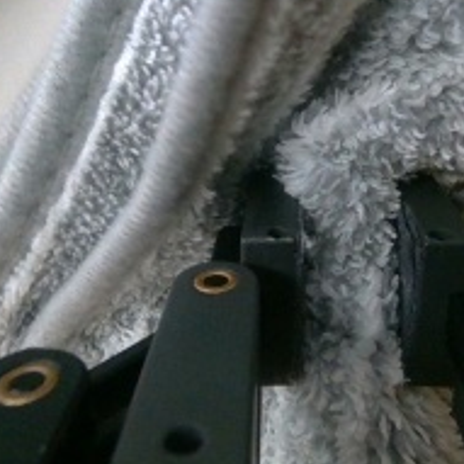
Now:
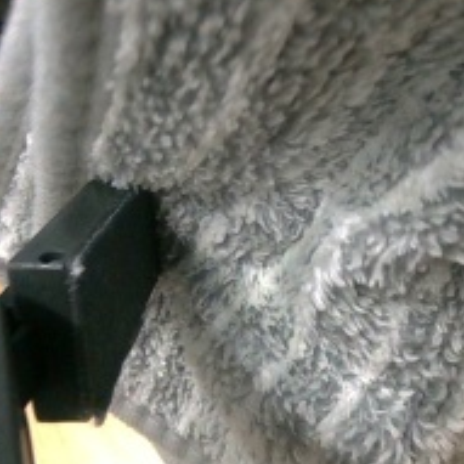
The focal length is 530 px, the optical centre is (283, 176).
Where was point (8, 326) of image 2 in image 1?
on the gripper
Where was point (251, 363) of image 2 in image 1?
out of view
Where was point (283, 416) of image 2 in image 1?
out of view
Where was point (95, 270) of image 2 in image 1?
on the gripper
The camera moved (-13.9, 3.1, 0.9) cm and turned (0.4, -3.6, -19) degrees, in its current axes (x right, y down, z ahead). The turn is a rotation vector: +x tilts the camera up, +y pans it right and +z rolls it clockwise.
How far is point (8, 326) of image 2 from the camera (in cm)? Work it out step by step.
Match in image 1: it moves with the camera, so can't triangulate
Depth ≈ 6.7 cm
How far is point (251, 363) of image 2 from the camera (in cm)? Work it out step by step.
Match in image 1: out of view, so can't triangulate
Depth ≈ 9.5 cm
